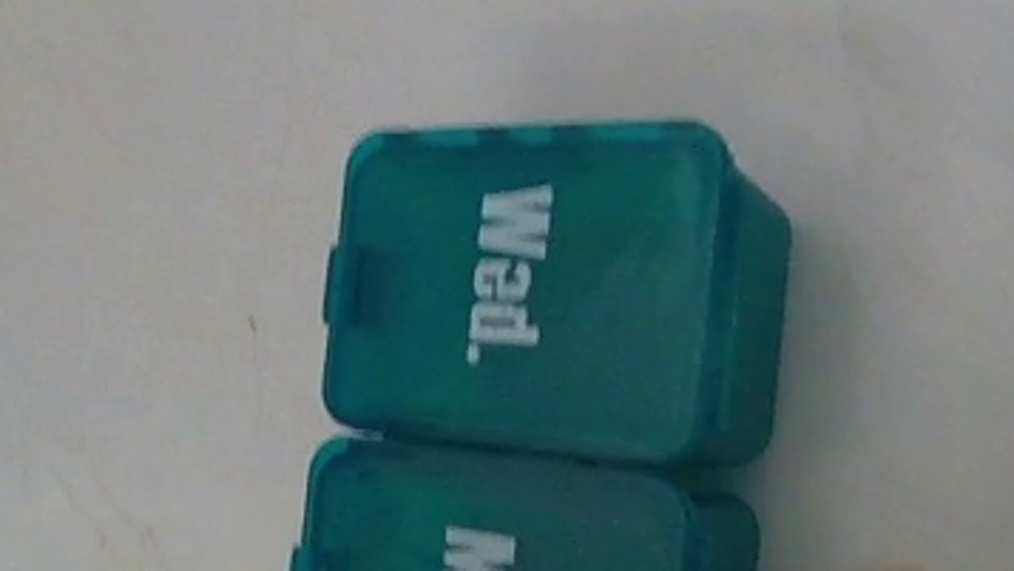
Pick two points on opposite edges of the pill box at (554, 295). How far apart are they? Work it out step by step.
Physical span ≈ 2.7 cm
Endpoints: (542, 449), (569, 126)
Span in the image = sqrt((569 - 542)^2 + (449 - 126)^2) = 324 px
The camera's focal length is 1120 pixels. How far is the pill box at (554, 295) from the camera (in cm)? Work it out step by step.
Distance from the camera = focal length * physical span / span in the image = 1120 * 2.7 / 324 = 9.3 cm
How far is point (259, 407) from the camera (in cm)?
13.8
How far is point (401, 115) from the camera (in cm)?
13.2
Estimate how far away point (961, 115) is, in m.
0.10
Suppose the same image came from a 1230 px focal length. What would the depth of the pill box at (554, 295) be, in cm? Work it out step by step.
Distance from the camera = focal length * physical span / span in the image = 1230 * 2.7 / 324 = 10.2 cm
